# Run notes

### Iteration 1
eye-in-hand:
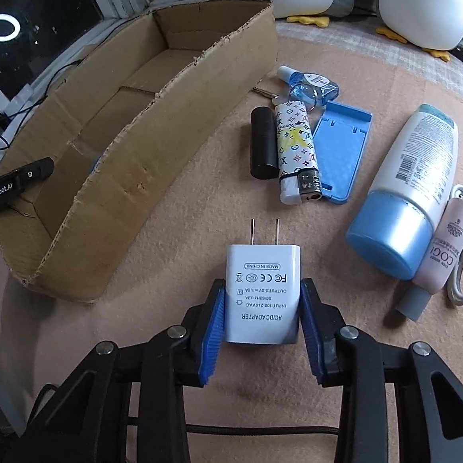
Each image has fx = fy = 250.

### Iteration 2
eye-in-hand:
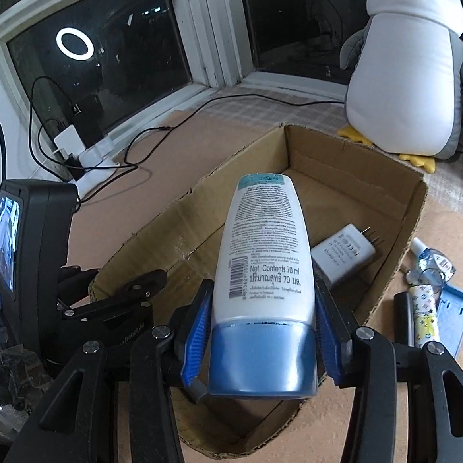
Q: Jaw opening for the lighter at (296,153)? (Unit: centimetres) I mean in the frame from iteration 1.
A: Close to 2.2 cm.
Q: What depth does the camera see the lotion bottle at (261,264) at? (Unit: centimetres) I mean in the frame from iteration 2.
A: About 10.2 cm.
